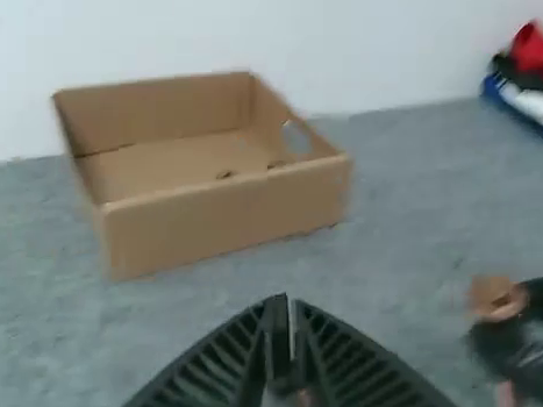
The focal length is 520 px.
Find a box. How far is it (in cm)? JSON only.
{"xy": [198, 168], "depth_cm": 49.8}
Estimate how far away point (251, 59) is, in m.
0.549
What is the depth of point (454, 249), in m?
0.443
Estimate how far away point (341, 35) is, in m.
0.581
